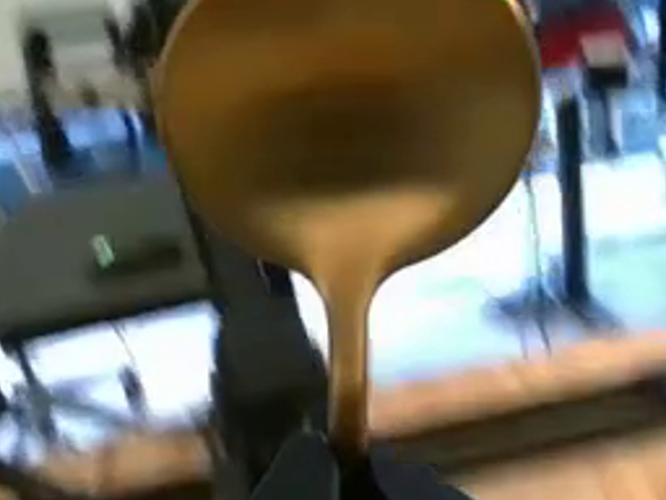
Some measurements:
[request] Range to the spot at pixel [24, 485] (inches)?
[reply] Its depth is about 24.3 inches.
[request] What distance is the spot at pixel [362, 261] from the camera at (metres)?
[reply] 0.096 metres, roughly.
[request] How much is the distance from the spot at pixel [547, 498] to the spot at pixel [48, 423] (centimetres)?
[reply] Estimated: 180.6 centimetres.
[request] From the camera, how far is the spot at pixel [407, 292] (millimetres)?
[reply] It's roughly 3087 millimetres from the lens.
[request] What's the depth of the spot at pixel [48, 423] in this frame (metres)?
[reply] Maybe 2.171 metres.
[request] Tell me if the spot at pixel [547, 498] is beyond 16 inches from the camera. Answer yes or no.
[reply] Yes.
